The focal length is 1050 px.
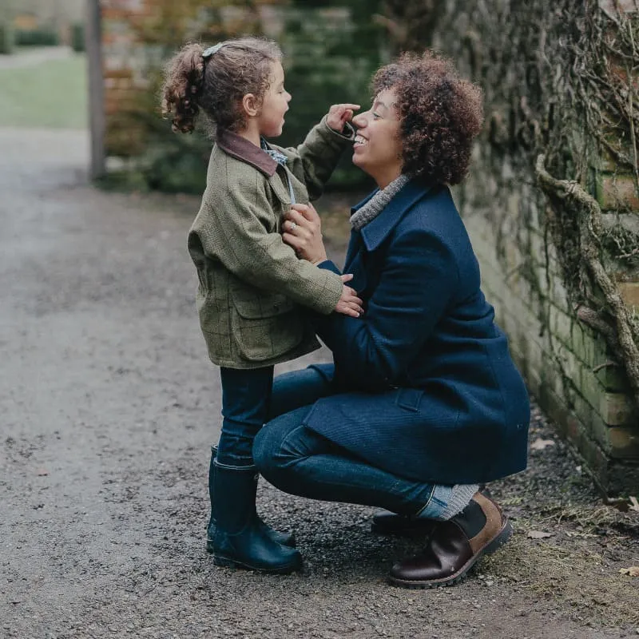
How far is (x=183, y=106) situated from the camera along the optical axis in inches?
125

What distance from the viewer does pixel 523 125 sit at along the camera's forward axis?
201 inches

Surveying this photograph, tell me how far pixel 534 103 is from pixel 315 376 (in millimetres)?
2044

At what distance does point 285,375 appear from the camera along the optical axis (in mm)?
3662

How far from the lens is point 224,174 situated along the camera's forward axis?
3135 millimetres

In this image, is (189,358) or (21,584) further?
(189,358)

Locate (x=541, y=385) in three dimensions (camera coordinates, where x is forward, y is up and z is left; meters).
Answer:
(5.11, -0.32, -1.07)

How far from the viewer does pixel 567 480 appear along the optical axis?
426cm

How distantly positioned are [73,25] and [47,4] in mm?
4257

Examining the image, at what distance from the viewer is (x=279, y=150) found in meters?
3.47

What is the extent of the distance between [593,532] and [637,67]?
1629 millimetres

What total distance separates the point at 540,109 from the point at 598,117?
40.7 inches

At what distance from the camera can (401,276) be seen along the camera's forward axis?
308 cm

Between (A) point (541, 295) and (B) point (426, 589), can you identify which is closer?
(B) point (426, 589)

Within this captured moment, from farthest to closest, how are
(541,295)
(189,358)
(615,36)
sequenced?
(189,358), (541,295), (615,36)

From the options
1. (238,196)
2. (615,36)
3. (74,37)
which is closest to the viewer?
(238,196)

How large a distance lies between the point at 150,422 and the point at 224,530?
5.49ft

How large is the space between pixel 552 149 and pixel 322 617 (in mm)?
2282

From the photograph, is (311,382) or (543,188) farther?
(543,188)

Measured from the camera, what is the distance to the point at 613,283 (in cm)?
382

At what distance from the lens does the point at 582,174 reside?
3982 millimetres

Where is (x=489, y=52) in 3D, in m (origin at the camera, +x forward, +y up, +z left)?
(6.04, 1.53, -0.97)

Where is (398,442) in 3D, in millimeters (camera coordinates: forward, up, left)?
(3133, -364, -236)
